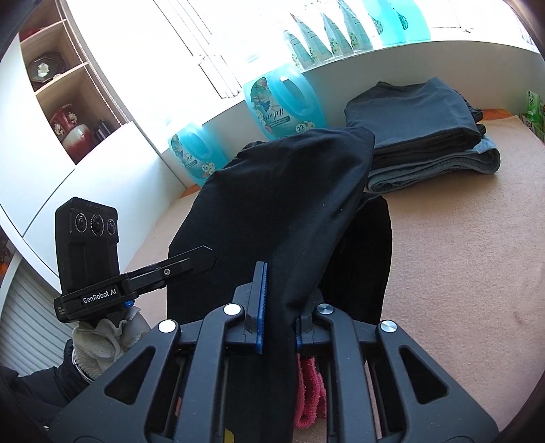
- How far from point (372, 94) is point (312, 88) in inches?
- 6.2 in.
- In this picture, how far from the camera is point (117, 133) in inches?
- 23.7 in.
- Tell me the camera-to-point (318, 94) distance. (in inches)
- 18.7 in.
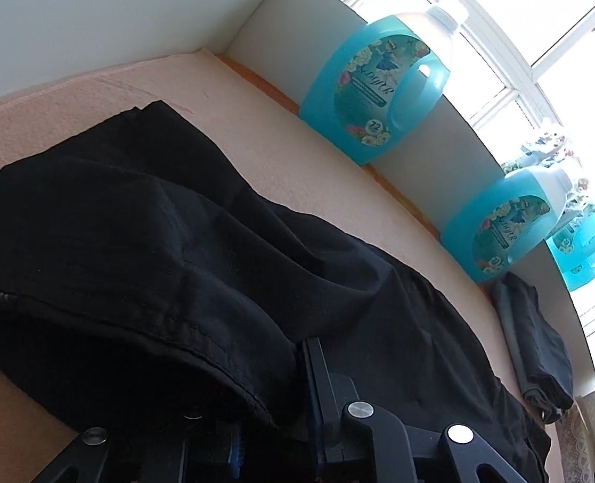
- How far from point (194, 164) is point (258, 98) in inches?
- 10.4 in.
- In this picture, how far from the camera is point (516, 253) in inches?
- 20.6 in.
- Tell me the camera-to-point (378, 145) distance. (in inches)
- 17.8 in.
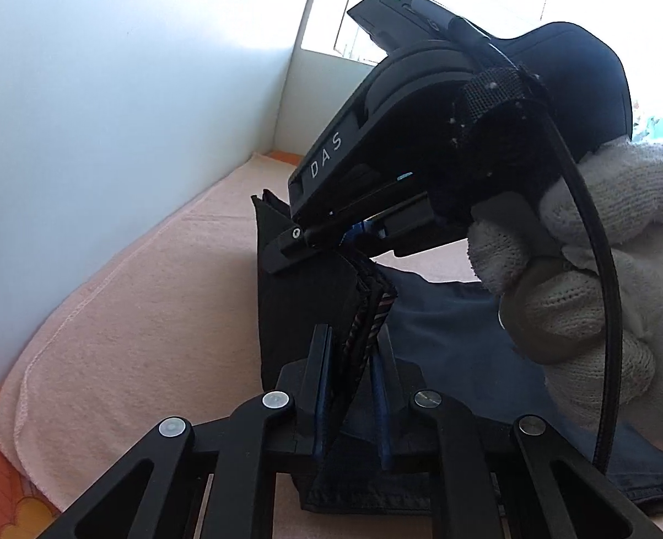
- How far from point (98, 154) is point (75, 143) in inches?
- 1.4 in.
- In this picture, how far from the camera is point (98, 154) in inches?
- 10.2 in.
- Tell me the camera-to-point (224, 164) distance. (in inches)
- 20.3 in.
